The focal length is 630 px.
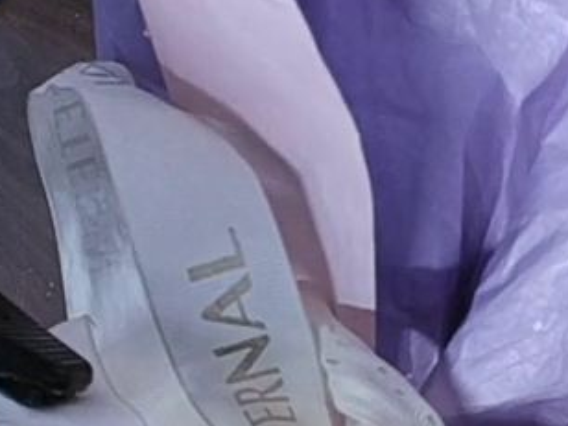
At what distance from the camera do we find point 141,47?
138 mm

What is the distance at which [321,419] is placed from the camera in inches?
4.18

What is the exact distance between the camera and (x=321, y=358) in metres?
0.104

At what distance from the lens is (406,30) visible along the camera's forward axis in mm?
110

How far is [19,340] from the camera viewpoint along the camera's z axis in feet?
0.267

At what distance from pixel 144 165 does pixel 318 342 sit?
4.1 centimetres

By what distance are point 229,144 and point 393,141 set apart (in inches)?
1.15

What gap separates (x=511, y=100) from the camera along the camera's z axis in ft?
0.347

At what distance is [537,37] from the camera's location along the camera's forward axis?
0.325 feet

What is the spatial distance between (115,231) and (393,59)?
58 millimetres

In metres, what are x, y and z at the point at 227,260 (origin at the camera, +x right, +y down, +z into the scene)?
(-0.009, 0.008, 0.099)

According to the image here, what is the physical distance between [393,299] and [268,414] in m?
0.030

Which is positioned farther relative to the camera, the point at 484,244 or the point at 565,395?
the point at 484,244

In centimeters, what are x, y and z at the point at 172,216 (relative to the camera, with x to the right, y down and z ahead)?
(-1.8, 0.1, 9.8)

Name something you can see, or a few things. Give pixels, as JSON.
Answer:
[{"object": "ribbon strand", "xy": [401, 423]}]

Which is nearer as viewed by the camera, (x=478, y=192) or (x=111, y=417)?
(x=111, y=417)

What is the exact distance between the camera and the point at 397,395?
9.6cm
